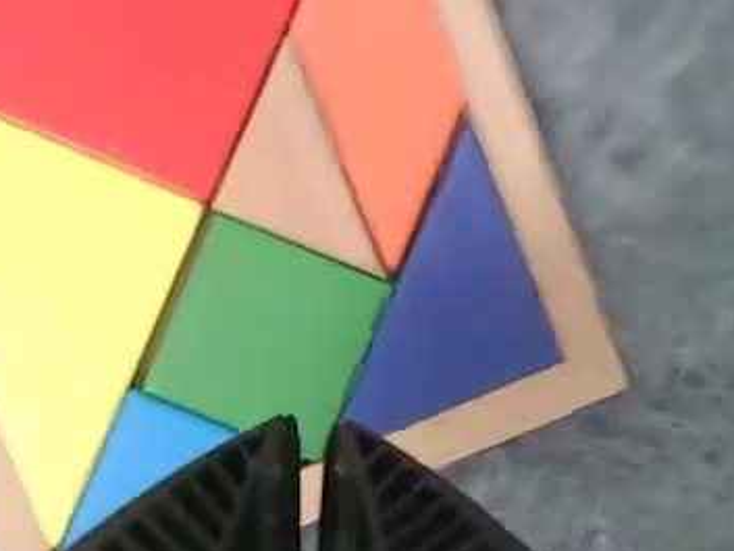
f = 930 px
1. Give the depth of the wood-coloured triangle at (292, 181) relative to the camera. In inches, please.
6.8in
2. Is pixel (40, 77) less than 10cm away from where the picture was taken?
no
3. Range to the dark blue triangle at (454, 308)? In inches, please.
7.0in
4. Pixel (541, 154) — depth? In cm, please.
17.8cm
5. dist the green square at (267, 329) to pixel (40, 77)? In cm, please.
6.1cm
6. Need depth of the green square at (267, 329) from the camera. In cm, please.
17.4cm
